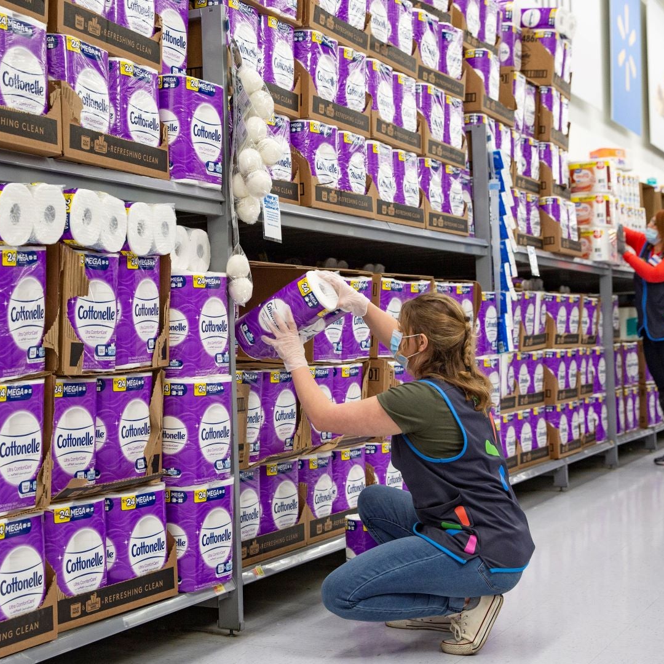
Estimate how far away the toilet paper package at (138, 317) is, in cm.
239.6
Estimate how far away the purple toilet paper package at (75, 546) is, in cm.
221.9
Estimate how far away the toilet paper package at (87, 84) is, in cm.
227.1
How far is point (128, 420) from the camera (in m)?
2.363
